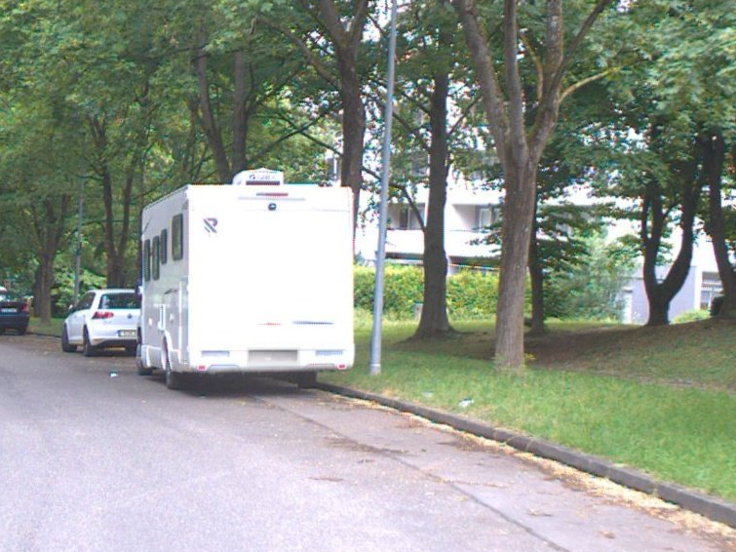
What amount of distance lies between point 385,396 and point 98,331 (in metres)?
15.5

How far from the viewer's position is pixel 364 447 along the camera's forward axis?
15.1m

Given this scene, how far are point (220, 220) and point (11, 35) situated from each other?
301 inches

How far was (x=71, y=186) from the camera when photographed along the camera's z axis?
51311 mm

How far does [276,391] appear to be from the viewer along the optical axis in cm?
2261

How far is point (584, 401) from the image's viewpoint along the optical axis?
17.5m

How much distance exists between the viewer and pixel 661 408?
681 inches

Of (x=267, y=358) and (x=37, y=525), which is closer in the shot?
(x=37, y=525)

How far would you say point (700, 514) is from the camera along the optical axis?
35.6 ft

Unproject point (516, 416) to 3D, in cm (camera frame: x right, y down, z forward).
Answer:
(149, 135, 1605)

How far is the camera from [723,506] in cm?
1062

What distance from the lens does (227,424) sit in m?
17.3

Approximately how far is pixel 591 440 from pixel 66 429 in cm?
576

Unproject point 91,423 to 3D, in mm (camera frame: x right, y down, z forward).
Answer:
(-3053, 1556, 17177)

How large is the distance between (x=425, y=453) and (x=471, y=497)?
9.99 ft

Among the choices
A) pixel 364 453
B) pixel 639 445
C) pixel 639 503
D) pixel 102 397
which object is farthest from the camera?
pixel 102 397

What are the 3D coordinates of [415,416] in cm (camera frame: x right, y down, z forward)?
(54, 156, 1832)

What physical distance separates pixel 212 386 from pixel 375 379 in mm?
2705

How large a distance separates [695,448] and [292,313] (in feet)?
30.4

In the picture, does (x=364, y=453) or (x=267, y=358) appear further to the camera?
(x=267, y=358)

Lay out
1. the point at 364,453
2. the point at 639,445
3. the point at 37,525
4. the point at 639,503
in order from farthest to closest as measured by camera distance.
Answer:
the point at 364,453, the point at 639,445, the point at 639,503, the point at 37,525

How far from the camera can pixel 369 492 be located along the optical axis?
1179 centimetres

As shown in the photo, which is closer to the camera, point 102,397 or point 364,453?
point 364,453
